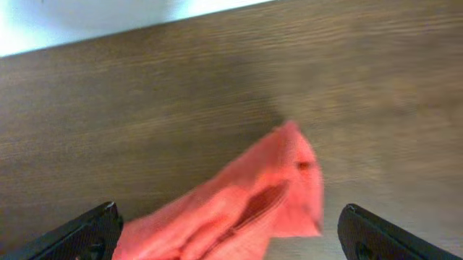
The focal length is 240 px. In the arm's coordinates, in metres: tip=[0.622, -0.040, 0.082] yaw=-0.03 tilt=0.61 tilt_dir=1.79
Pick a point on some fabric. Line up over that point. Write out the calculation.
Fabric: at (257, 203)
Where the gripper would land: (247, 195)
Error right in the picture ≈ 0.007 m
Error up in the picture ≈ -0.007 m
Picture right, in the arm's axes = (cos(yaw), sin(yaw)) = (cos(-0.03), sin(-0.03)) = (1.000, -0.030)
Picture up, in the arm's axes = (-sin(yaw), cos(yaw)) = (0.030, 1.000)
Move = error right × picture right + error up × picture up = 0.007 × (1.000, -0.030) + (-0.007) × (0.030, 1.000) = (0.007, -0.007) m
New position = tip + move = (0.622, -0.040) + (0.007, -0.007) = (0.629, -0.047) m
Length of the move = √(0.007² + (-0.007)²) = 0.010 m
Lined up before the move (within 0.02 m)? 0.010 < 0.02, so yes
